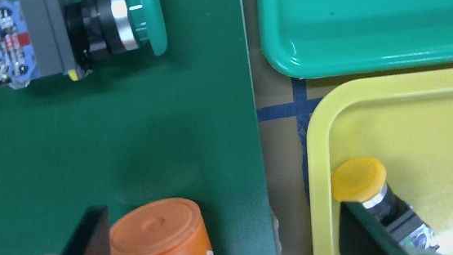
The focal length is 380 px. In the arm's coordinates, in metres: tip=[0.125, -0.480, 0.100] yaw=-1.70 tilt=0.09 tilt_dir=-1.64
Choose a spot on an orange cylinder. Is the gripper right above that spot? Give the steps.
Orange cylinder: pixel (163, 239)
Going straight down, the gripper lands at: (211, 181)
Offset right in the picture: about -0.025 m
Offset up in the picture: about -0.009 m
Picture right, in the arm's axes = (cos(yaw), sin(yaw)) = (cos(-1.70), sin(-1.70)) = (-0.129, -0.992)
Picture up, in the arm's axes = (-sin(yaw), cos(yaw)) = (0.992, -0.129)
Move = offset right * picture right + offset up * picture up = -0.025 * (-0.129, -0.992) + (-0.009) * (0.992, -0.129) = (-0.006, 0.026) m
Goal = tip + move = (0.125, -0.480) + (-0.006, 0.026) = (0.119, -0.454) m
Length of the move = sqrt((-0.006)^2 + 0.026^2) = 0.027 m
Lined up (within 0.02 m)? 0.027 >= 0.02, so no
